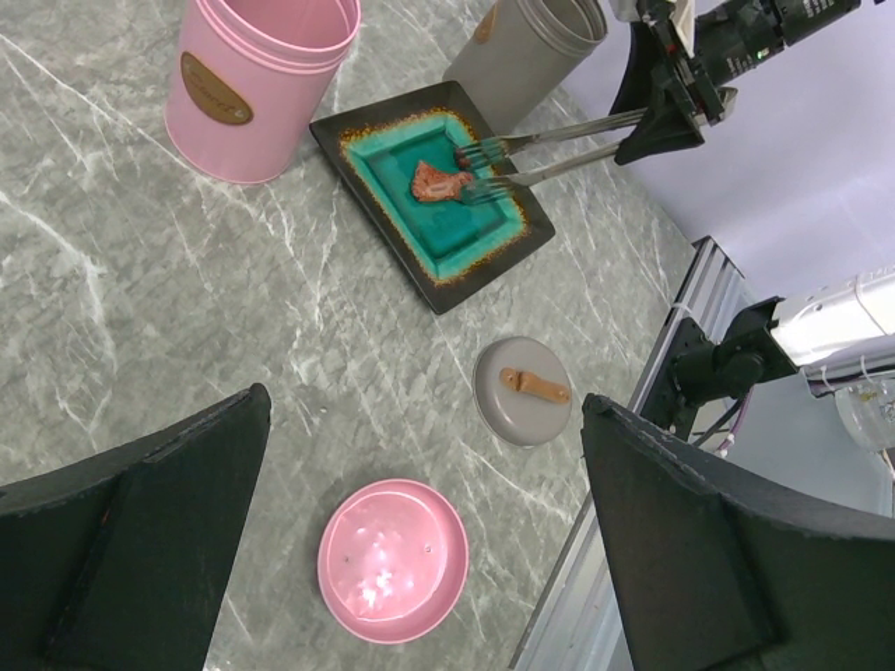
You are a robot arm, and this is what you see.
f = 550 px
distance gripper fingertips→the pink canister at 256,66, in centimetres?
29.3 centimetres, roughly.
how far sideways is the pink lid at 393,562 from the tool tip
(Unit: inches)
Roughly 1.3 inches left for the pink lid at 393,562.
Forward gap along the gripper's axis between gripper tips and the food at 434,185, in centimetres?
38.4 centimetres.
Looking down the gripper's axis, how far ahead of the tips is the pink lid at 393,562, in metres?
0.050 metres more.
